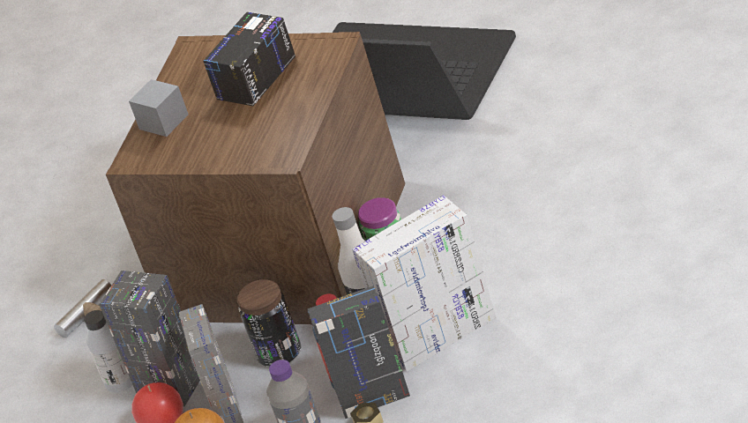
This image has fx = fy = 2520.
Q1. How far away does the box at 149,331 sit from the point where this was shot?
[a] 1.98 m
[b] 3.57 m
A1. [b] 3.57 m

Q2. Please tell me the depth of the spot at 174,411 as seen from the camera.
[a] 2.04 m
[b] 3.60 m
A2. [b] 3.60 m

Q3. Let me know the depth of the bottle at 106,353.
[a] 5.60 m
[b] 8.55 m
[c] 3.67 m
A3. [c] 3.67 m

Q4. Give me the depth of the spot at 259,145.
[a] 3.60 m
[b] 1.89 m
[c] 6.86 m
[d] 13.06 m
A4. [a] 3.60 m

Q5. How far from the camera would you say the spot at 273,356 is?
[a] 1.81 m
[b] 7.40 m
[c] 0.89 m
[d] 3.66 m
A5. [d] 3.66 m

Q6. How far would I have to move to get from the box at 149,331 to the bottle at 106,353 in a straight line?
[a] 0.13 m
[b] 0.19 m
A6. [a] 0.13 m

Q7. Report the depth value at the spot at 356,177.
[a] 1.88 m
[b] 3.74 m
A7. [b] 3.74 m

